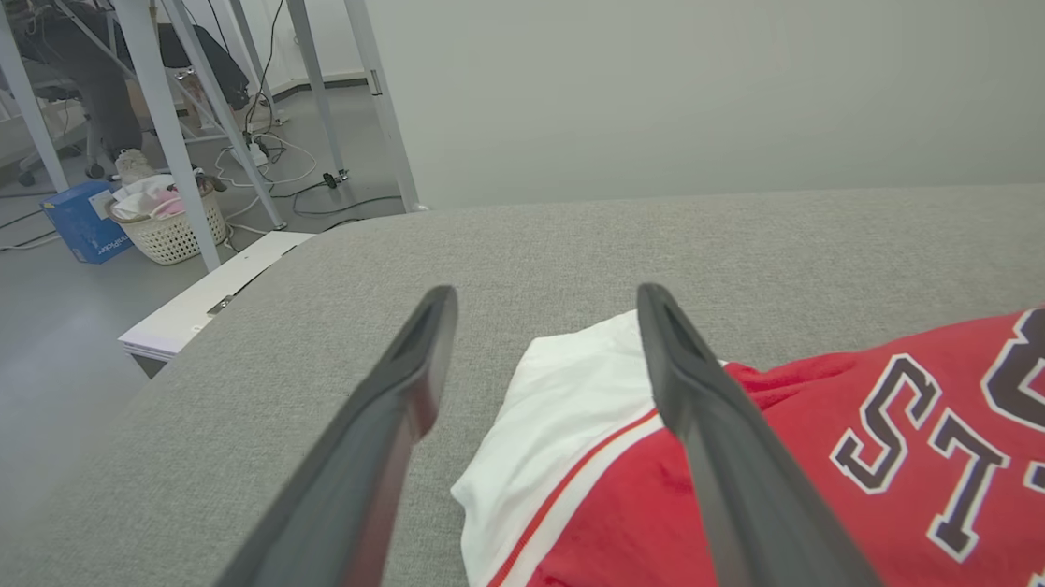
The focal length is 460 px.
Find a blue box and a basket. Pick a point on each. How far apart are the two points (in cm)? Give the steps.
Blue box: at (94, 236), depth ≈ 125.2 cm
Basket: at (160, 236), depth ≈ 116.3 cm
Offset in the image plane ≈ 27.7 cm
Depth offset = 125.2 - 116.3 = 8.9 cm
Total distance = √(offset in the image plane² + depth offset²) = √(27.7² + 8.9²) = 29.1 cm
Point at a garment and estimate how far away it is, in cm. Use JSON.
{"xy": [950, 430], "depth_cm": 18.2}
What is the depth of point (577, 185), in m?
0.687
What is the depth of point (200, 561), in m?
0.196
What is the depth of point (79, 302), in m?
1.141
